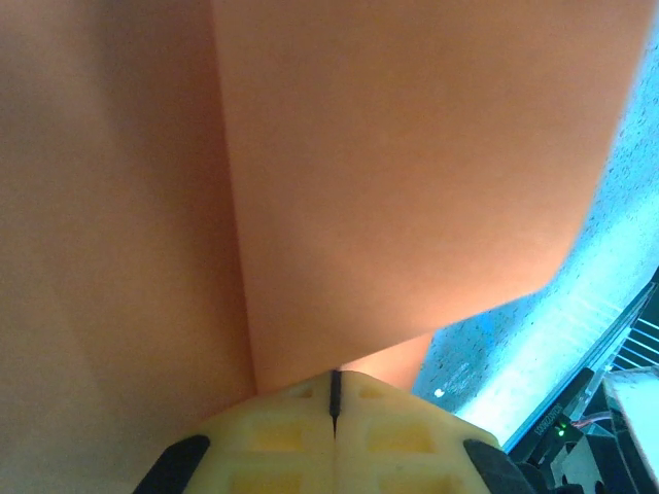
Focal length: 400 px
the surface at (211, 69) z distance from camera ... 4.7 cm
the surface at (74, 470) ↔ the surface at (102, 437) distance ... 0.6 cm
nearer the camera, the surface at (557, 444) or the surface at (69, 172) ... the surface at (69, 172)
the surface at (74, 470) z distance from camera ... 5.9 cm
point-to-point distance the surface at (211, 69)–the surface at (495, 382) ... 20.2 cm
